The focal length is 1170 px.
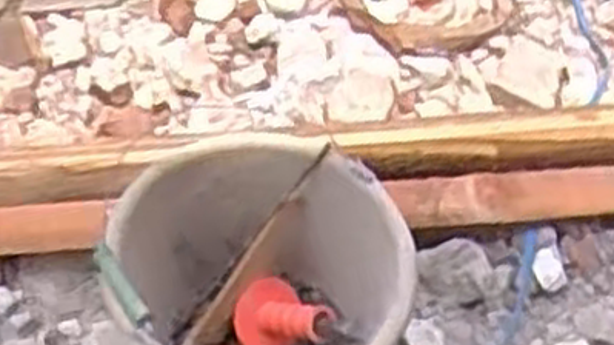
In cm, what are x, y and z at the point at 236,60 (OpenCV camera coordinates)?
(-8.7, -13.7, 145.0)

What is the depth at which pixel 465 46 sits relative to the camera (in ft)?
4.795

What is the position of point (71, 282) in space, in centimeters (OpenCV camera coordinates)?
(-24.2, 11.3, 120.4)

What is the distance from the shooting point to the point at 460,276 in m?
1.229

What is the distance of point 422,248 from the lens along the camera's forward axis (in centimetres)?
124.2

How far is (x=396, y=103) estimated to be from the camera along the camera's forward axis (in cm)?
138.1

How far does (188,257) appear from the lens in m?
1.159

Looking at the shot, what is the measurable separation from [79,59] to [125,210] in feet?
1.138

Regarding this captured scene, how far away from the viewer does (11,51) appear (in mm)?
1425

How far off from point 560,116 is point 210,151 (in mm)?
408

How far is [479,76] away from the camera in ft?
4.683

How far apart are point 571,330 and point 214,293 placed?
37.3cm

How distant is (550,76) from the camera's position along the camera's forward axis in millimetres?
1415

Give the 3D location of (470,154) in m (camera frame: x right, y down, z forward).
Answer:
(0.177, -0.019, 1.263)

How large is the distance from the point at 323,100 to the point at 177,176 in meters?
0.311

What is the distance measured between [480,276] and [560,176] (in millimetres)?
140

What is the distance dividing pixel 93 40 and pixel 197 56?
12.8 centimetres

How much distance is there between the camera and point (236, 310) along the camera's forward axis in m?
1.129
